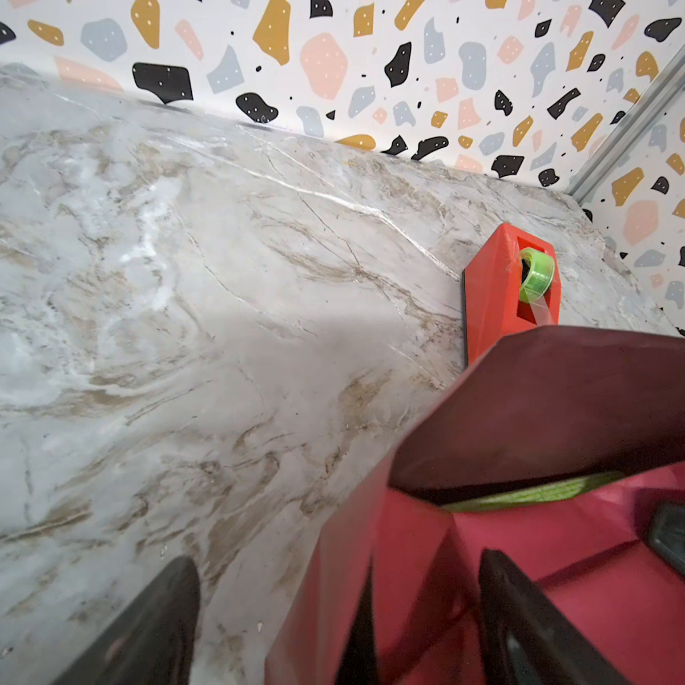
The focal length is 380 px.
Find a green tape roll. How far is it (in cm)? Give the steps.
Pixel: (539, 262)
Opposite edges: (537, 250), (537, 300)
Span in the image = 300 - 250 = 50 px
True span: about 4.0 cm
Distance = focal length * true span / span in the image = 380 * 4.0 / 50 = 30.4 cm
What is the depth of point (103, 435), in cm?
21.0
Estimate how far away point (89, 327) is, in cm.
24.0
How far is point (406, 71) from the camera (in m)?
0.469
